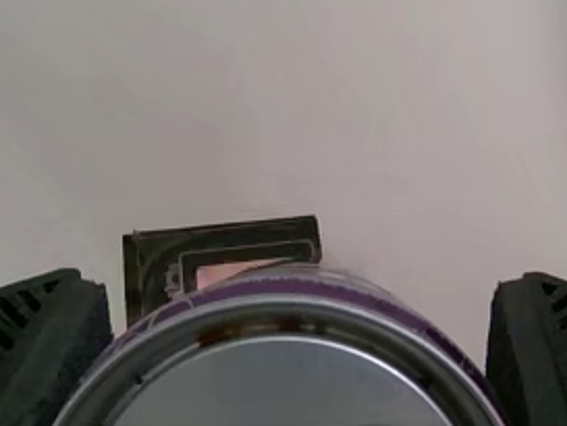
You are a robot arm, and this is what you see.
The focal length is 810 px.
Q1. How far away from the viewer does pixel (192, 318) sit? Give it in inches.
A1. 3.8 in

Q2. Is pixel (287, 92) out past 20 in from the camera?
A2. no

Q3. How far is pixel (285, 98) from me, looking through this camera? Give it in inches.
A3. 9.7 in

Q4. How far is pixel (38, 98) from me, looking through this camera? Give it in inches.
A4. 10.0 in

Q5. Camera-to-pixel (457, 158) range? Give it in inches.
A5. 9.4 in

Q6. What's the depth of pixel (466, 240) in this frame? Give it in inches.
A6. 9.4 in

